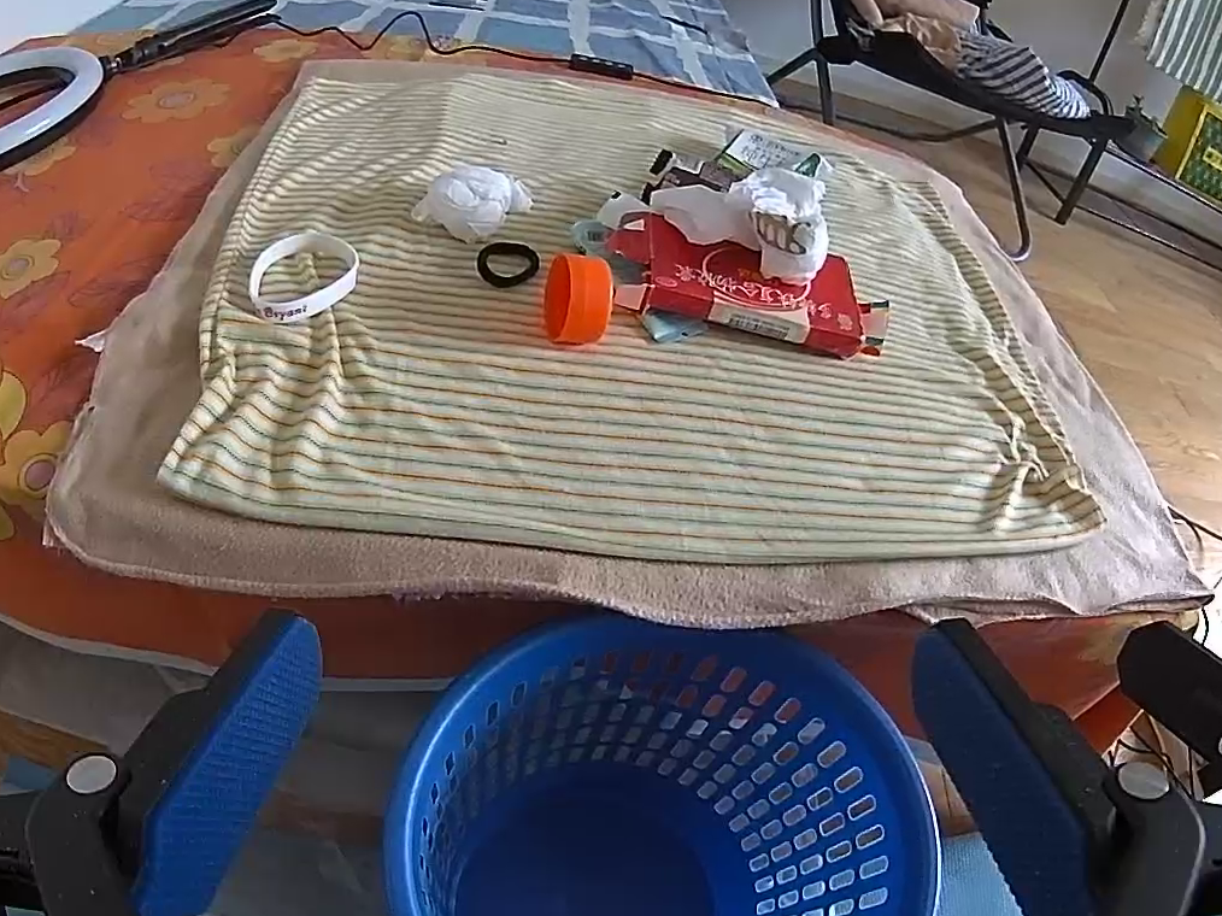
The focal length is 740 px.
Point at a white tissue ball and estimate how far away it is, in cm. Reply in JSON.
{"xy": [473, 200], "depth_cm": 42.3}
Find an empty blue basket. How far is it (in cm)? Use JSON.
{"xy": [659, 857], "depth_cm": 47.8}
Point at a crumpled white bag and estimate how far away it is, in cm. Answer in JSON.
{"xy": [755, 212], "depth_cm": 40.3}
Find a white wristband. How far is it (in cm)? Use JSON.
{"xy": [301, 276], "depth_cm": 37.9}
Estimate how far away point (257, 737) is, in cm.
9.0
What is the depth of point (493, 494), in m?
0.315
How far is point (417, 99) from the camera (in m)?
0.553
